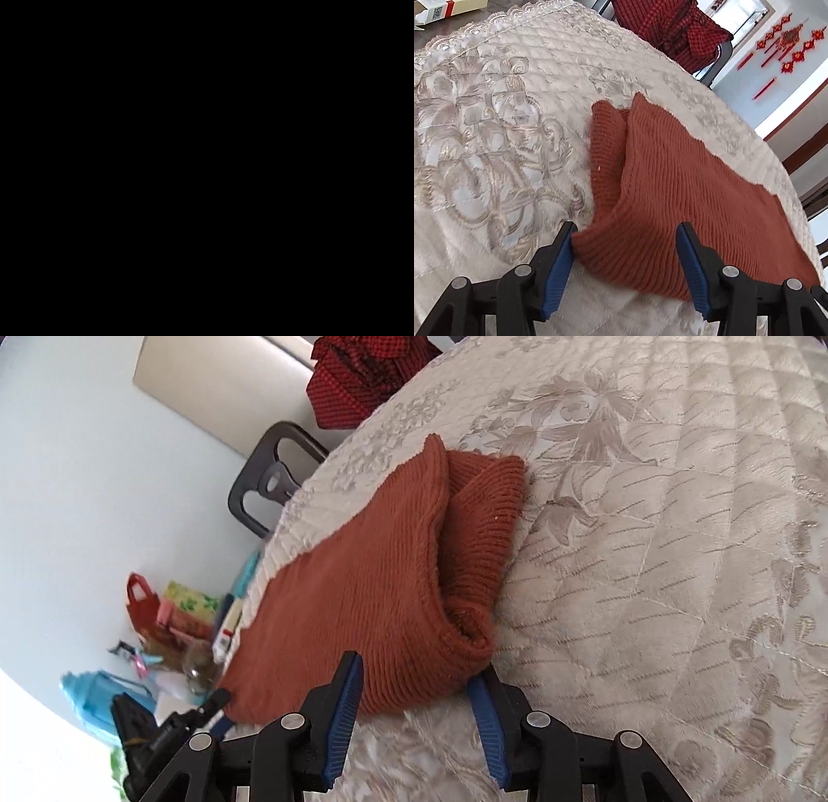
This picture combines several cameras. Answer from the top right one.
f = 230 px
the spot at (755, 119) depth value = 236.9 centimeters
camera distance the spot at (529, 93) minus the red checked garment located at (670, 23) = -48.1 centimeters
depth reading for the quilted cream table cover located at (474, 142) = 12.0 centimeters
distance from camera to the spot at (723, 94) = 323.6 centimeters
